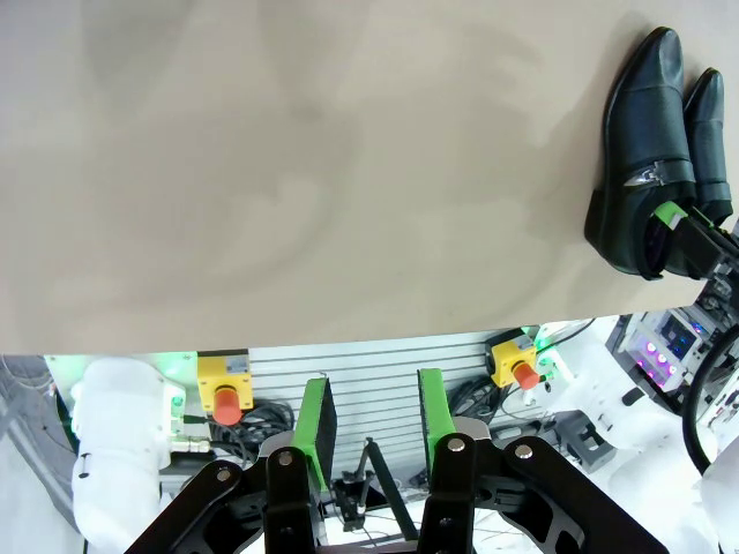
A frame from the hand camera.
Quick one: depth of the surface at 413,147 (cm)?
33.1 centimeters
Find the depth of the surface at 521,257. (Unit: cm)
43.9 centimeters
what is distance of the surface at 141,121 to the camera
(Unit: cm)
25.3 centimeters
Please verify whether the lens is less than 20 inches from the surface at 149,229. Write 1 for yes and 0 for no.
1
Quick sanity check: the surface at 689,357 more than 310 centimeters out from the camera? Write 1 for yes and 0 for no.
0
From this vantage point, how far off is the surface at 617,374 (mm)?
674 millimeters
